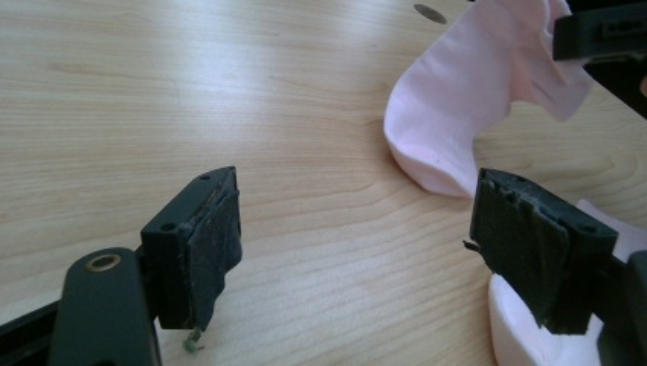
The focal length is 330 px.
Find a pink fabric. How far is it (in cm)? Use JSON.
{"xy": [486, 67], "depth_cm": 19.8}
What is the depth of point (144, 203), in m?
0.135
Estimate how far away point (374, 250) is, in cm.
15.8
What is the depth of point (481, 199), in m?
0.094
